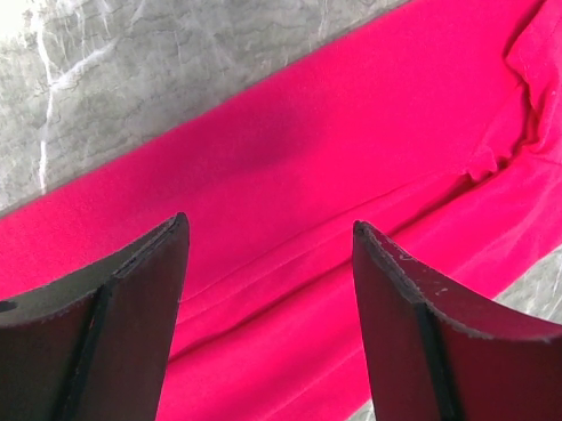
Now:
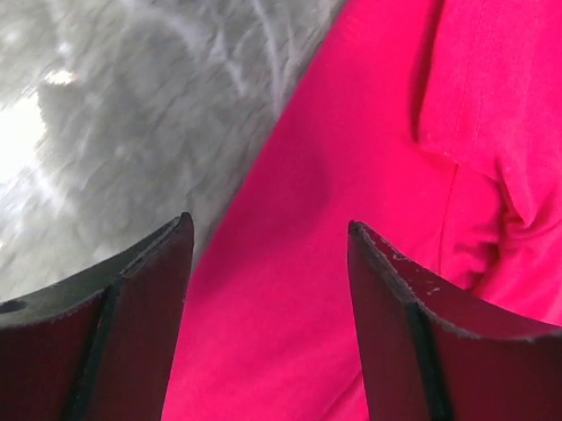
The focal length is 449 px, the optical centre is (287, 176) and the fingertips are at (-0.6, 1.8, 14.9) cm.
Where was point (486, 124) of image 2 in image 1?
[554, 59]
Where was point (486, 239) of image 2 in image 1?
[503, 154]
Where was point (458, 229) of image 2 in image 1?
[491, 138]
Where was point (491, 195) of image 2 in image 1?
[520, 123]
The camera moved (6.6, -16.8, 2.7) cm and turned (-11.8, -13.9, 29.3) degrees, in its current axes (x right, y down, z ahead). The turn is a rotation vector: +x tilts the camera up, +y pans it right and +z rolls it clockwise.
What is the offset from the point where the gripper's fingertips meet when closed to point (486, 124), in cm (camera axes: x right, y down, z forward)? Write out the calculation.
Same point in image 1: (554, 59)
Lens distortion: small
Corrected for the turn = (554, 59) rotated by (11.8, 13.9, -29.3) degrees = (615, -272)
Shift in y = -272 - 124 = -396 px
Pixels from centre = -272 - 176 = -448 px
Depth = (focal length * move down - pixels from centre * move ahead) / shift = (449 * (-16.8) - (-448) * 2.7) / (-396) = (-7543.2 - (-1209.6)) / (-396) = -6333.6 / (-396) = 16.0 cm
Right of the camera = (x - centre x) * depth / focal length = (486 - 287) * 16.0 / 449 = 7.1 cm
Down from the camera = (y - centre y) * depth / focal length = (124 - 176) * 16.0 / 449 = -1.9 cm
Offset = (right, down, depth) - fingertips = (7.1, -1.9, 16.0) - (-0.6, 1.8, 14.9) = (7.7, -3.7, 1.1) cm
Between the fingers? no
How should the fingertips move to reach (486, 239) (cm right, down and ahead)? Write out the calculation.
Same point in image 1: (503, 154)
Lens distortion: small
Corrected for the turn = (503, 154) rotated by (11.8, 13.9, -29.3) degrees = (597, -110)
Shift in y = -110 - 239 = -349 px
Pixels from centre = -110 - 176 = -286 px
Depth = (focal length * move down - pixels from centre * move ahead) / shift = (449 * (-16.8) - (-286) * 2.7) / (-349) = (-7543.2 - (-772.2)) / (-349) = -6771 / (-349) = 19.4 cm
Right of the camera = (x - centre x) * depth / focal length = (486 - 287) * 19.4 / 449 = 8.6 cm
Down from the camera = (y - centre y) * depth / focal length = (239 - 176) * 19.4 / 449 = 2.7 cm
Offset = (right, down, depth) - fingertips = (8.6, 2.7, 19.4) - (-0.6, 1.8, 14.9) = (9.2, 0.9, 4.5) cm
Between the fingers? no
